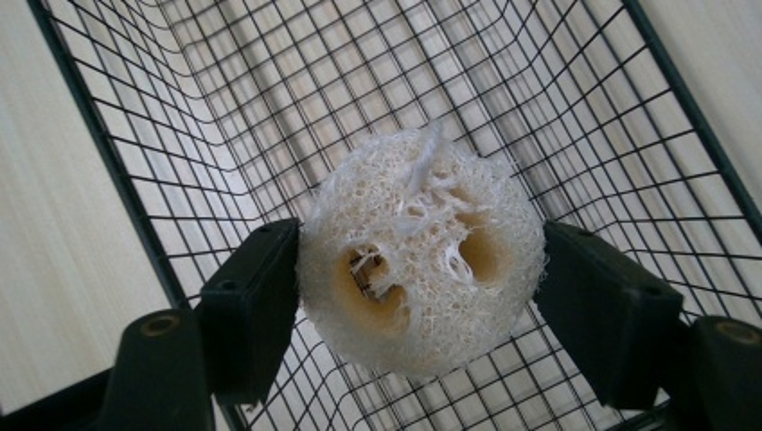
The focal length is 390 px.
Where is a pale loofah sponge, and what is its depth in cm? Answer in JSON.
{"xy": [421, 255], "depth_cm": 7.9}
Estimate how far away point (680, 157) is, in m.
0.17
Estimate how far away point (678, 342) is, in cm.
6.4
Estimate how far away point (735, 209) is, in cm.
17.0
